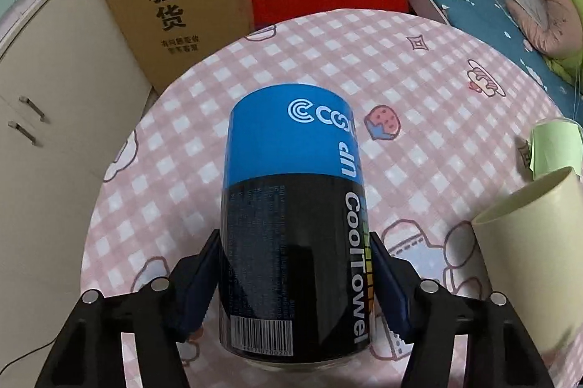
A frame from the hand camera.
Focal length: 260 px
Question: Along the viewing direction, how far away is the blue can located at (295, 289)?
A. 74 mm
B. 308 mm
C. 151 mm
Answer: A. 74 mm

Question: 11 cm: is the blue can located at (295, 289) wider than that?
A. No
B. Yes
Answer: A. No

